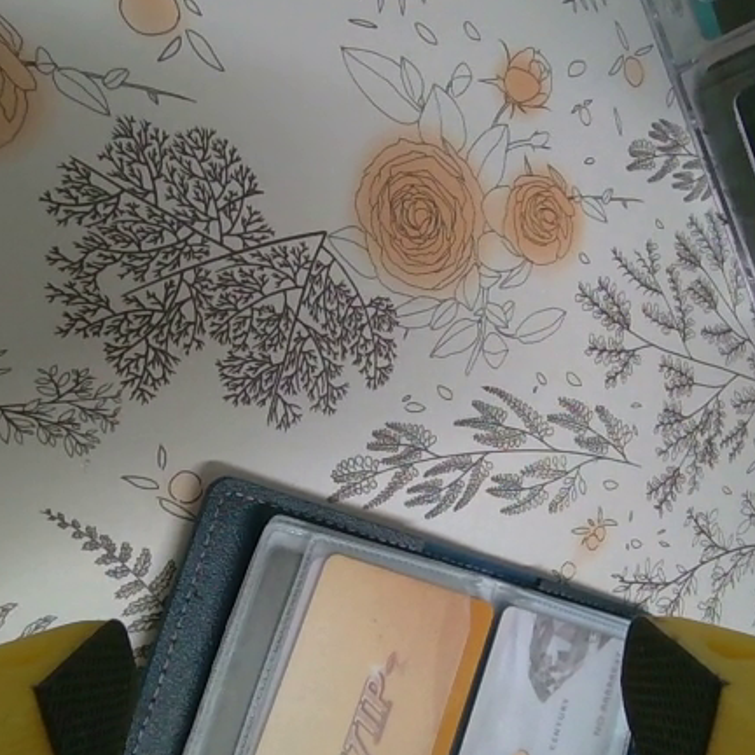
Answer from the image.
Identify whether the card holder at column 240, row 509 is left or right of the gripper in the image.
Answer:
Left.
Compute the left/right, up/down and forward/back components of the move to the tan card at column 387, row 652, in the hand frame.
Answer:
Right by 0.3 centimetres, down by 5.3 centimetres, forward by 5.0 centimetres.
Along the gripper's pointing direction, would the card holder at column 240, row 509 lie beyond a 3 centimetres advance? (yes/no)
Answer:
Yes.
